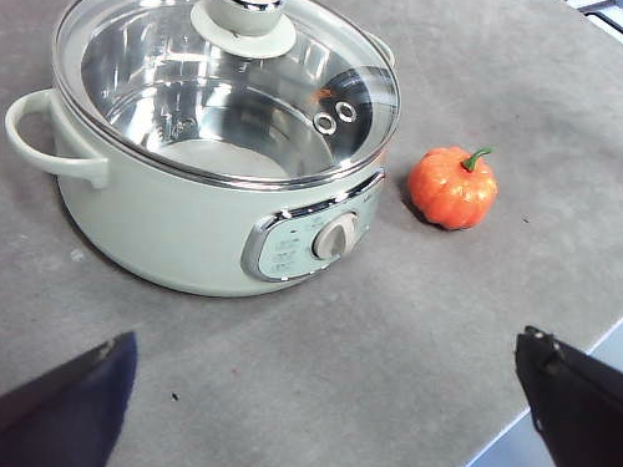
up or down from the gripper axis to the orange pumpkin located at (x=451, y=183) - down
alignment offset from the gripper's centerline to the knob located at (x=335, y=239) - right 0.4 centimeters, down 6.7 centimeters
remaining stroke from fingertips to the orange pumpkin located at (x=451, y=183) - 38.4 centimeters
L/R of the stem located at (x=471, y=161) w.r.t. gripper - right
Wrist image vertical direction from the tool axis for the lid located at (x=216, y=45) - up
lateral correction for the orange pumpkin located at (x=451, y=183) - right
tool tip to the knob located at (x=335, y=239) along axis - 24.6 centimeters
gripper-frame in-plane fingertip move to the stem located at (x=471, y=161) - right 13.3 centimeters, down 5.0 centimeters
